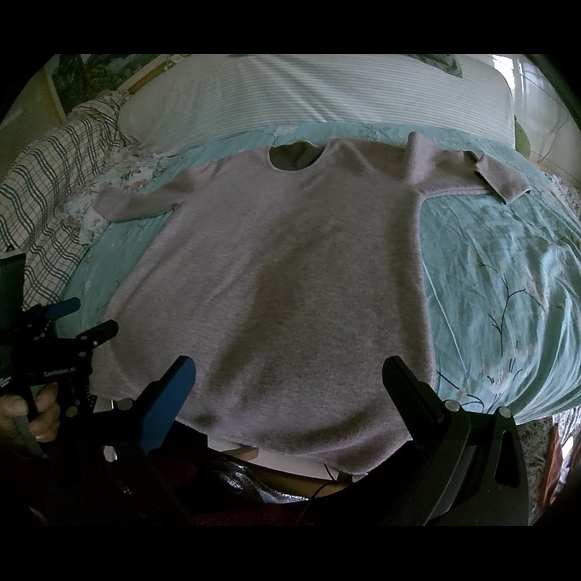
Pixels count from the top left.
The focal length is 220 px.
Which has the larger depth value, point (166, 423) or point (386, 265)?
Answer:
Point (386, 265).
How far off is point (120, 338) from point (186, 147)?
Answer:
Roughly 73.0 centimeters.
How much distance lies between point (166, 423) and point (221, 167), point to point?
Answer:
Roughly 57.3 centimeters.
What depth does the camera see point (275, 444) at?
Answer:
Roughly 15.4 centimeters.
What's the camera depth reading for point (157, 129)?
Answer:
Roughly 54.6 centimeters.
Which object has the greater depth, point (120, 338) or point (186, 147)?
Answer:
Point (186, 147).
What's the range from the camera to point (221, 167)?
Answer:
Roughly 48.3 centimeters.
